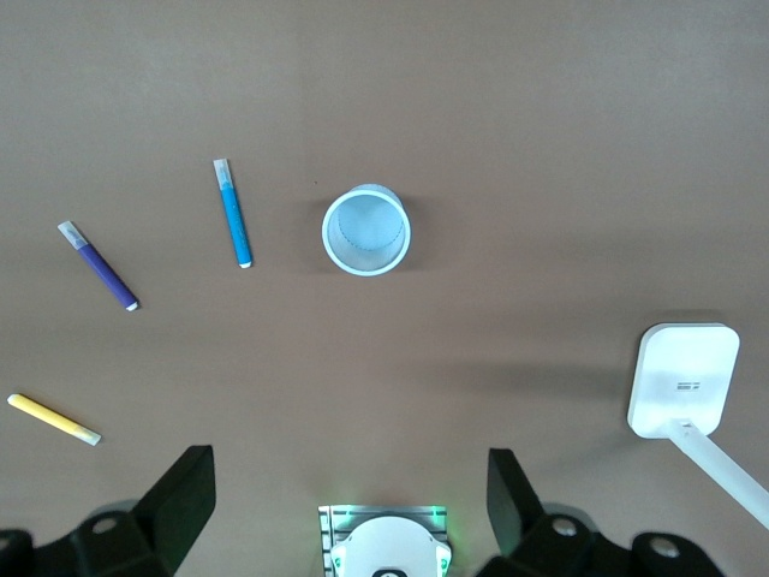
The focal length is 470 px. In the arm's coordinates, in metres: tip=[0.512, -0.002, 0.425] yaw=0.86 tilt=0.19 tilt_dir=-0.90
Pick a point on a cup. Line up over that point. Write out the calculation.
Cup: at (367, 227)
Spot straight below the gripper: (386, 236)
Offset right in the image ≈ -0.023 m
Offset up in the image ≈ 0.010 m
Image right, in the arm's axes = (cos(yaw), sin(yaw)) = (cos(0.86), sin(0.86)) = (0.652, 0.758)
Image up, in the arm's axes = (-sin(yaw), cos(yaw)) = (-0.758, 0.652)
Move = offset right * image right + offset up * image up = -0.023 * (0.652, 0.758) + 0.010 * (-0.758, 0.652) = (-0.023, -0.011) m
New position = tip + move = (0.512, -0.002) + (-0.023, -0.011) = (0.489, -0.013) m
Distance to move = sqrt((-0.023)^2 + (-0.011)^2) = 0.025 m
Lined up to begin with (within 0.02 m)? 0.025 >= 0.02, so no
